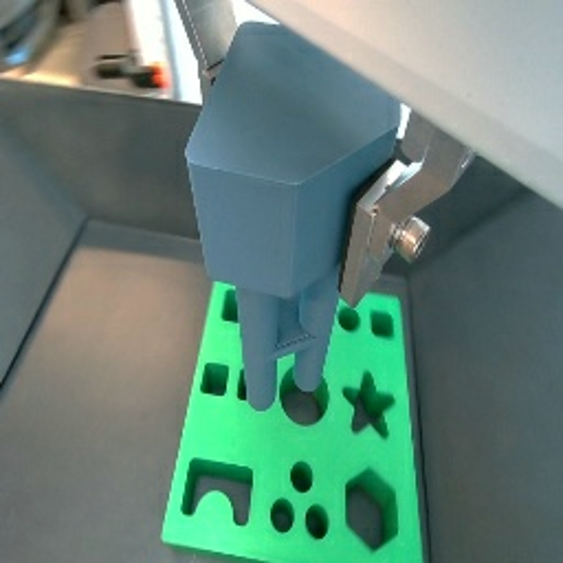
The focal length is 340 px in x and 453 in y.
What's the depth of point (x=544, y=537) in this frame? I need it in meters. -> 0.282
Which one is farther, camera-wise: point (x=491, y=434) or point (x=218, y=258)? -> point (x=491, y=434)
Point (x=201, y=67) — depth? I need it in meters. -> 0.138
Work out how far point (x=282, y=535) is from the camera's viewpoint. I need it in meters. -> 0.304
How far is point (x=346, y=205) from me, looking through this camera? I need it in meters. -> 0.125
What's the z-distance of point (x=561, y=394) from the camera? I need it in meters. -> 0.309
